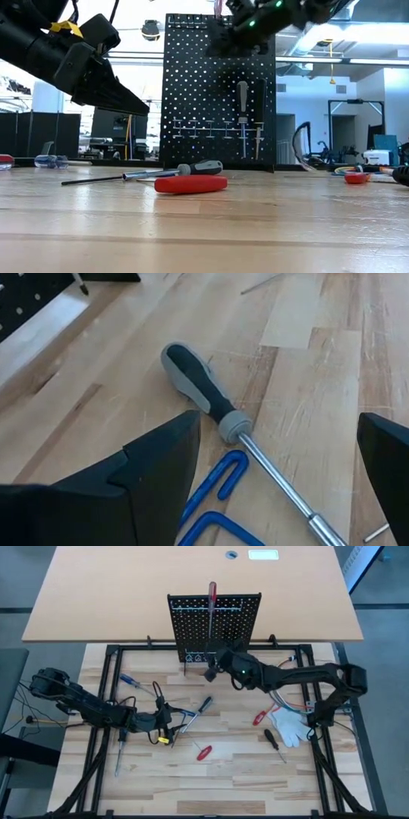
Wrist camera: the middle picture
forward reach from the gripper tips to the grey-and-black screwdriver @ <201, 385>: 12 centimeters
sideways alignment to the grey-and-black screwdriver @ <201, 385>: 5 centimeters left
